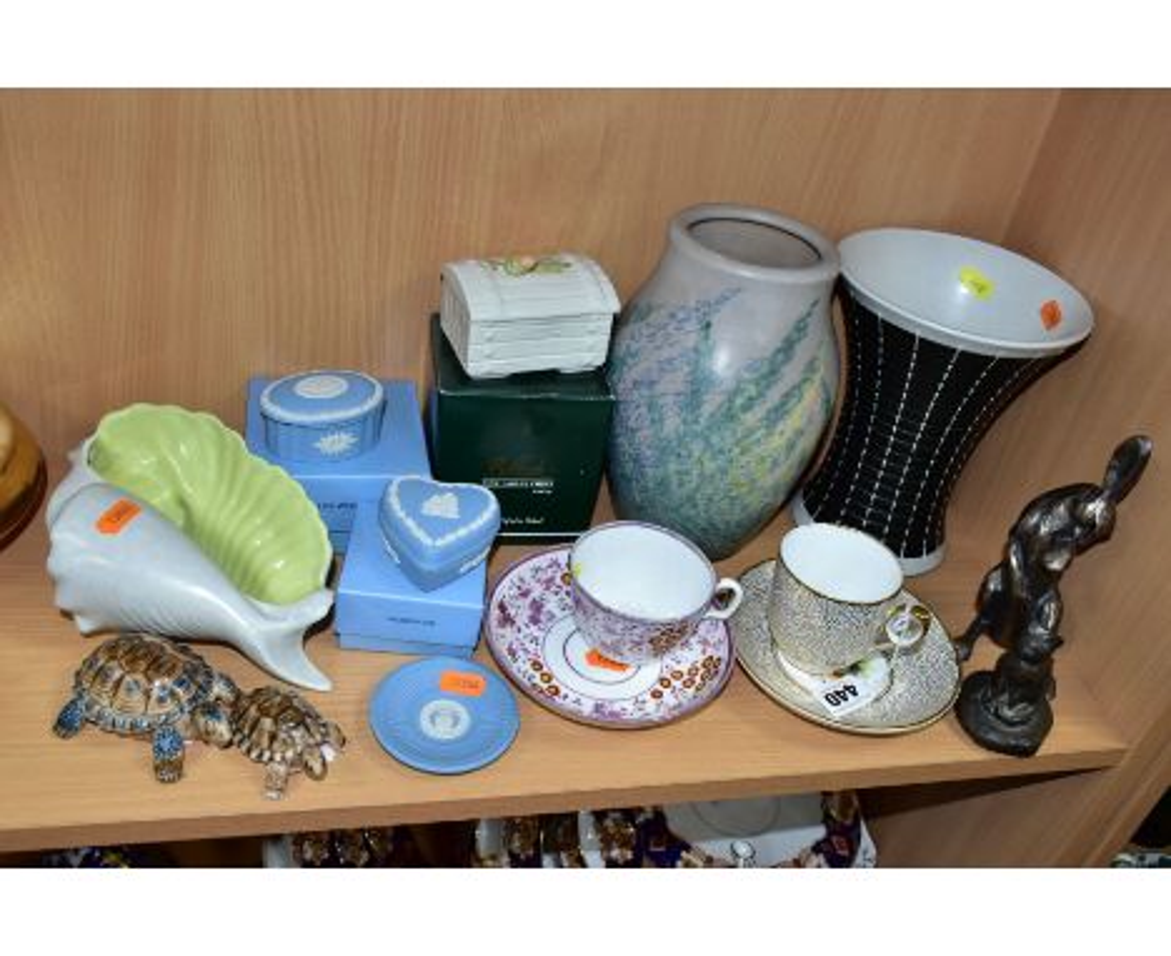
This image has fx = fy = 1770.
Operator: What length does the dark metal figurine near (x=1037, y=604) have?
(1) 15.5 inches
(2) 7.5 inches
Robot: 2
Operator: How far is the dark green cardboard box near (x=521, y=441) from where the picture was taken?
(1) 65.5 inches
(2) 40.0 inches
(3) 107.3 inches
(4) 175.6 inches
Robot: 2
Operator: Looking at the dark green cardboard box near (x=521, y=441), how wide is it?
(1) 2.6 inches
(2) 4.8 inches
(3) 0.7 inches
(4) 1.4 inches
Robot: 2
